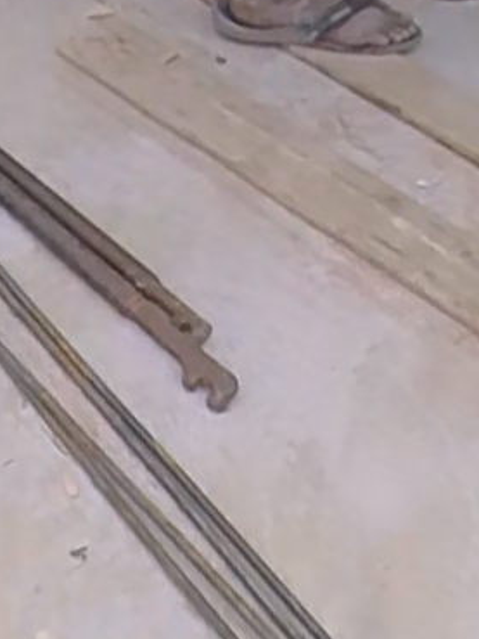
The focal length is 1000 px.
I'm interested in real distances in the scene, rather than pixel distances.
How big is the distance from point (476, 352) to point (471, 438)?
108 mm

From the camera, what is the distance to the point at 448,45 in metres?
1.466

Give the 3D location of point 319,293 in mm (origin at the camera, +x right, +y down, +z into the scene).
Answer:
(85, -28, 1090)

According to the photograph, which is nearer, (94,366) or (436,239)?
(94,366)

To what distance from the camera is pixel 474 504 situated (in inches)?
35.89

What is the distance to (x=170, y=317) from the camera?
3.305 ft

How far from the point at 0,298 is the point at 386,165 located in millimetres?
509

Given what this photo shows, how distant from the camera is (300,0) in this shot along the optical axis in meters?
1.415

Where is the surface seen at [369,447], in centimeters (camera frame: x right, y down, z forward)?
(11.9, 11.8, 94.6)

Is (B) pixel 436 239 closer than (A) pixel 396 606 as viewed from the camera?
No

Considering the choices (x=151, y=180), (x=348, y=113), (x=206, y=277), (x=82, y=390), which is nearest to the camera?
(x=82, y=390)

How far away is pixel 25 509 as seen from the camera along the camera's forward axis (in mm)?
865

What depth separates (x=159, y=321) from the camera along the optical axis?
1.005 metres

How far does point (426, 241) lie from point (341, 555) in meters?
0.414

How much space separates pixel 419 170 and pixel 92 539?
652 millimetres

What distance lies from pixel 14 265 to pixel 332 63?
0.593m

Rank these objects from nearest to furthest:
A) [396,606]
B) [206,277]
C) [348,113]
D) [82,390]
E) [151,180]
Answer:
[396,606], [82,390], [206,277], [151,180], [348,113]

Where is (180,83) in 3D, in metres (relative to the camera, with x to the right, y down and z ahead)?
(-0.078, -0.315, 1.324)

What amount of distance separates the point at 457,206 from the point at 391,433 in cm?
35.6

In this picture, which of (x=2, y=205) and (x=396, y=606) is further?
(x=2, y=205)

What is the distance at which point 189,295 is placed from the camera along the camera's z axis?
1047 mm

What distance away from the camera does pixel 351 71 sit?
1422 mm

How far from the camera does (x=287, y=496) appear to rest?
35.54 inches
